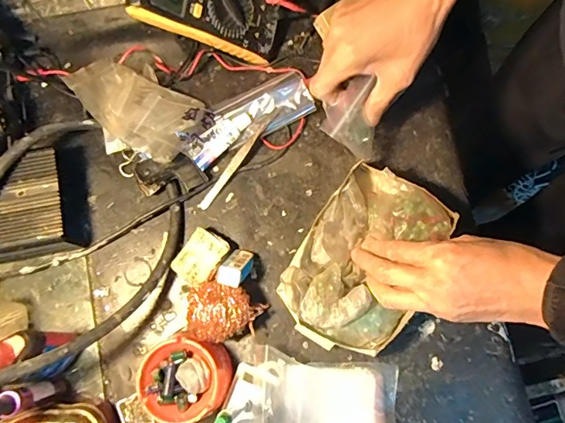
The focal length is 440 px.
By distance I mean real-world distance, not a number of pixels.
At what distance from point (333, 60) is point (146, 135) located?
212 mm

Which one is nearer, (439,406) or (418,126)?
(439,406)

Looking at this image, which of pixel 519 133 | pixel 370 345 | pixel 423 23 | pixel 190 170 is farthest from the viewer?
pixel 519 133

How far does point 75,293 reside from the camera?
484 millimetres

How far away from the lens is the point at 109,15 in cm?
56.1

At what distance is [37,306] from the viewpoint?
48.4 cm

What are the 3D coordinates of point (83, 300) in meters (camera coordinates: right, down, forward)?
(-0.216, 0.097, 0.483)

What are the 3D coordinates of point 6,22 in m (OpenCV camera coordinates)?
(-0.341, -0.233, 0.549)

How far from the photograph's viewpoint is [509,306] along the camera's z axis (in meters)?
0.36

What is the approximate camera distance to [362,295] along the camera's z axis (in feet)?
1.38

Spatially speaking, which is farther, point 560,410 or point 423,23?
point 560,410

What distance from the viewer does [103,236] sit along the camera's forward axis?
498 mm

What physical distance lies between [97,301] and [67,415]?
0.379ft

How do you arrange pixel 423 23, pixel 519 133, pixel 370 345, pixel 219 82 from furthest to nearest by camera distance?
pixel 519 133
pixel 219 82
pixel 370 345
pixel 423 23

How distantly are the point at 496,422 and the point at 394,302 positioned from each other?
19.1cm

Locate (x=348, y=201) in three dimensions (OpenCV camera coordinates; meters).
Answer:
(0.069, -0.010, 0.468)

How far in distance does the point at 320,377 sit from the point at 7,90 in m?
0.46

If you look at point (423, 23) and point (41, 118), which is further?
point (41, 118)

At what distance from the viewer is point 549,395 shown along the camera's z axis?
1.790 feet

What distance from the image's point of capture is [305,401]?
0.43 m

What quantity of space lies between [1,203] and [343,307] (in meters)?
0.35

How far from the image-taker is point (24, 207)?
17.64 inches

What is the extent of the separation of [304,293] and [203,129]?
21.5 centimetres
